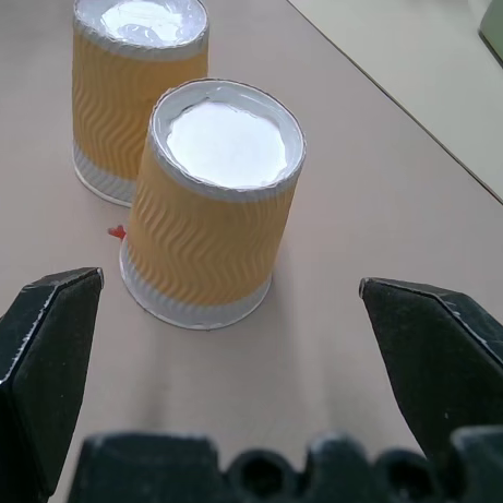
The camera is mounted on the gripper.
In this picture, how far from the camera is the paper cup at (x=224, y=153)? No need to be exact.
15 cm, roughly.

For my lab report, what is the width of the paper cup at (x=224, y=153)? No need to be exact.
That'd be about 6 cm.

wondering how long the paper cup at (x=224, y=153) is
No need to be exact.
Around 11 cm long.

